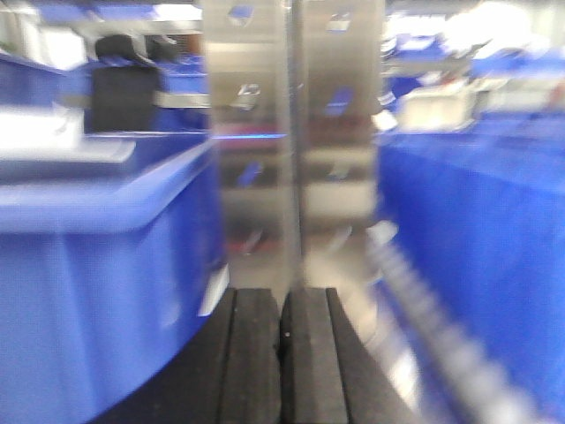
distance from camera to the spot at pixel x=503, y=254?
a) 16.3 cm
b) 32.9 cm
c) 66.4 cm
b
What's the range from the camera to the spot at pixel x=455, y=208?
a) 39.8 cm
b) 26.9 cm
a
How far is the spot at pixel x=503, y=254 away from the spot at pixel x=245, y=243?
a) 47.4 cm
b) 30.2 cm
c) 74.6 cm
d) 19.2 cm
d
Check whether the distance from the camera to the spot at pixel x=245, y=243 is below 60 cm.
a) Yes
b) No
a
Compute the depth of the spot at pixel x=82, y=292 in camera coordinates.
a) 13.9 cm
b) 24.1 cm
b
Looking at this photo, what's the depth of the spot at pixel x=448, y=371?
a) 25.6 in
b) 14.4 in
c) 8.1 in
b
